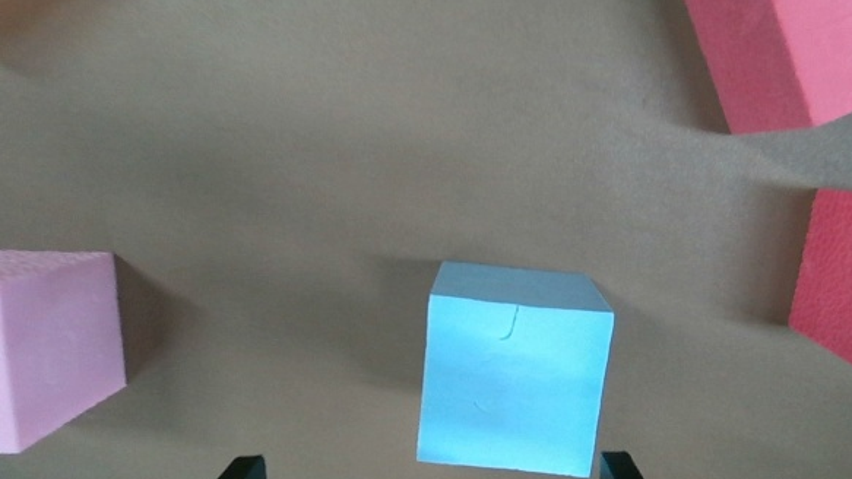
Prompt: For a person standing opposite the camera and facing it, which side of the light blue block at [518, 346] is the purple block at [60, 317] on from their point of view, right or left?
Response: right

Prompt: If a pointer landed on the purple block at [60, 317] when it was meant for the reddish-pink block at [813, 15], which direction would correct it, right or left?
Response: right

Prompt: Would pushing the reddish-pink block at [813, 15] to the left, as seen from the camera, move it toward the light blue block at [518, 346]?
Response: yes

